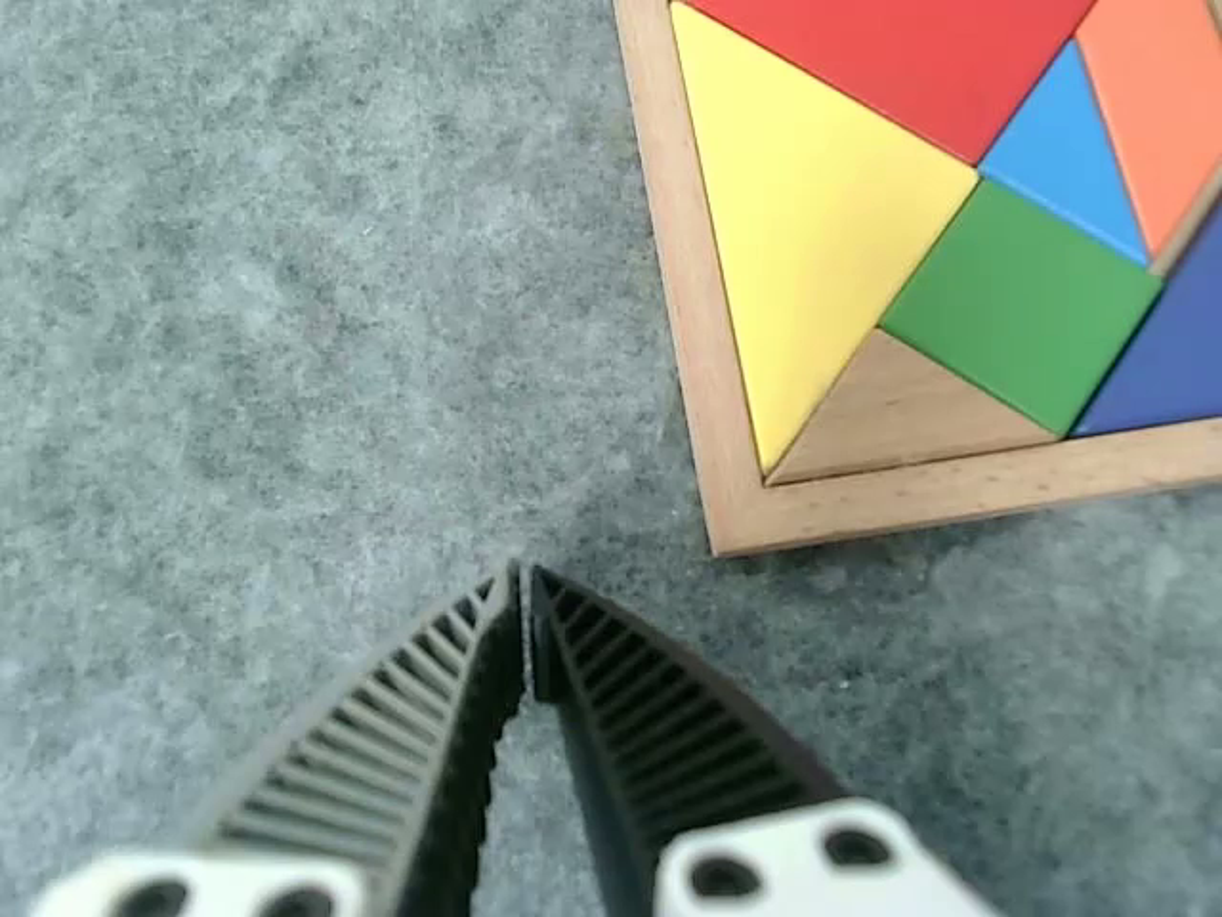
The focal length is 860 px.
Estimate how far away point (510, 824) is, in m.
0.144
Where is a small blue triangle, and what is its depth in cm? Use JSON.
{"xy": [1054, 157], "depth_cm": 15.6}
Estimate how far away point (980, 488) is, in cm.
14.3
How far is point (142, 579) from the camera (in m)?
0.157
